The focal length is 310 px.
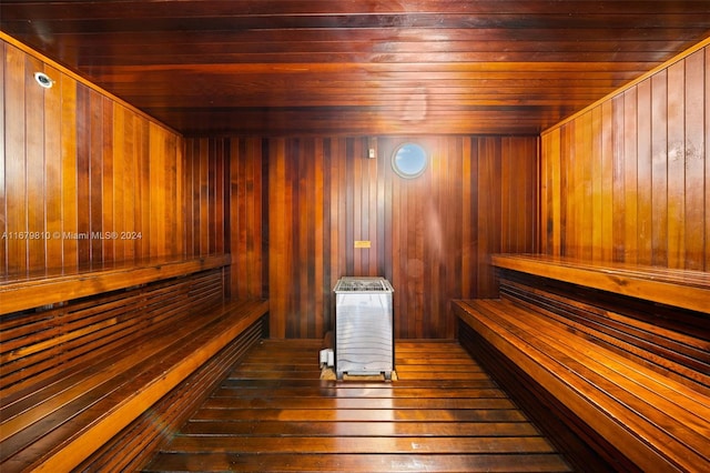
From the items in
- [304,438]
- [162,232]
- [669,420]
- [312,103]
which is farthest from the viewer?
[162,232]

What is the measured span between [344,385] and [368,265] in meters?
1.38

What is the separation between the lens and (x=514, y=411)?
7.41 ft

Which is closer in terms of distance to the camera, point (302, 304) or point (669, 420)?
point (669, 420)

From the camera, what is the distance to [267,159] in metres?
3.61

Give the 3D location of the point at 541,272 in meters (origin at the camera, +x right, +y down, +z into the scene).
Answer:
(1.48, 0.28, 2.44)

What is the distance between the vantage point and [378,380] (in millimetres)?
2697

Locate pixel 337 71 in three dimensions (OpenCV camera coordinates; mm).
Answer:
(-120, -1147, 2154)

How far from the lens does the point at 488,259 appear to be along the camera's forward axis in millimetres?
3611

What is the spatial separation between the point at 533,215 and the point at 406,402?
8.49 ft

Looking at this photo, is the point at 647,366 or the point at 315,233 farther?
the point at 315,233

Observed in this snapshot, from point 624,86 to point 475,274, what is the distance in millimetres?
2129

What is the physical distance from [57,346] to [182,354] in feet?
1.98

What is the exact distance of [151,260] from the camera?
106 inches

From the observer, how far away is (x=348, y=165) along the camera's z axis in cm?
359

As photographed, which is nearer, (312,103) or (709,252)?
(709,252)

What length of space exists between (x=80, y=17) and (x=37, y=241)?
1.33 metres

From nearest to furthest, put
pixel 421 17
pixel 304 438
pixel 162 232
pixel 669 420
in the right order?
1. pixel 669 420
2. pixel 421 17
3. pixel 304 438
4. pixel 162 232

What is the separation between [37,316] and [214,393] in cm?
137

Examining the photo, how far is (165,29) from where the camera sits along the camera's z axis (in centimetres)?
171

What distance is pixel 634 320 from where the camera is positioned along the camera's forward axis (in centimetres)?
182

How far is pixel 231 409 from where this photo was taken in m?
2.29

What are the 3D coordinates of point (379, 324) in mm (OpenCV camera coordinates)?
(213, 752, 2639)
